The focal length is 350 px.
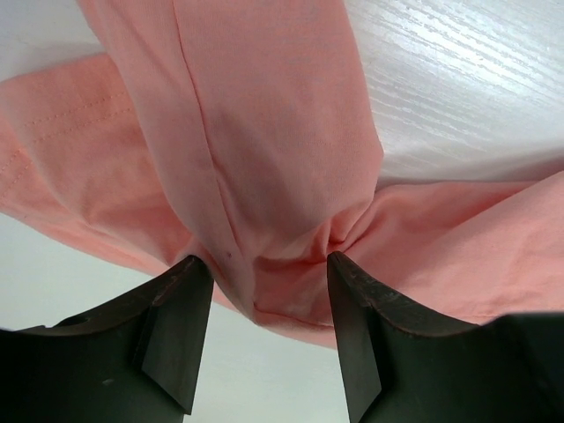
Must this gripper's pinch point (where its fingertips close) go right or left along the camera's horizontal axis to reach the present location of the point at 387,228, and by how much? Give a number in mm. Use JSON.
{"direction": "right", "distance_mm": 55}

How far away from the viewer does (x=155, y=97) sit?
11.9cm

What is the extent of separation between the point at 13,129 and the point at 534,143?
0.765 feet

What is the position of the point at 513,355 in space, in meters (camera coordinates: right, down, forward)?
(0.024, 0.015, 0.036)

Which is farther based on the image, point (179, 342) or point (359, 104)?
point (359, 104)

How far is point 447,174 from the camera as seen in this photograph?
175 mm

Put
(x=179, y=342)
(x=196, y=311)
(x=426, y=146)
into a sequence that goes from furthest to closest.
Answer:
(x=426, y=146) → (x=196, y=311) → (x=179, y=342)

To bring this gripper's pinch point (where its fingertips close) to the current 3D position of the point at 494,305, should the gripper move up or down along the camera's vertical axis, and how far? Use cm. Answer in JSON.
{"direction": "down", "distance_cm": 3.0}

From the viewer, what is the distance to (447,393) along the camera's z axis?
0.050m

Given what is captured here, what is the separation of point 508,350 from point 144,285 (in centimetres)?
9.2

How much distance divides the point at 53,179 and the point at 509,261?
0.210 metres

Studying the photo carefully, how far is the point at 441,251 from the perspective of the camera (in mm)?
159

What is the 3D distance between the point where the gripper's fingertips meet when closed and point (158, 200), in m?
0.056

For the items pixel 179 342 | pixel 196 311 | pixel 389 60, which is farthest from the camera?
pixel 389 60

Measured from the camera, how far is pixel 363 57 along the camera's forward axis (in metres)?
0.141

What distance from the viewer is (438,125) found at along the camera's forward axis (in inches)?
6.26

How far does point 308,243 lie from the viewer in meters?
0.144

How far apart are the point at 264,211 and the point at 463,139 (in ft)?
0.340

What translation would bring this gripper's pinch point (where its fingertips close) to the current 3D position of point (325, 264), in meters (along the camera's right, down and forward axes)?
(0.024, 0.005, 0.001)

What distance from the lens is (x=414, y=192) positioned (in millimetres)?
169

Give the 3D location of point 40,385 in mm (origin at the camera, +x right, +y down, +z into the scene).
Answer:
(-35, 24, 49)

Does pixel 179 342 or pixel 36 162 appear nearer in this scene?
pixel 179 342

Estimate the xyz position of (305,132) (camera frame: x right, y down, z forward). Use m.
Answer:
(0.008, -0.031, 0.129)

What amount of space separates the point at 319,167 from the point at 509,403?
10.4cm

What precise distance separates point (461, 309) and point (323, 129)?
119 millimetres

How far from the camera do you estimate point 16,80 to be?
0.136 m
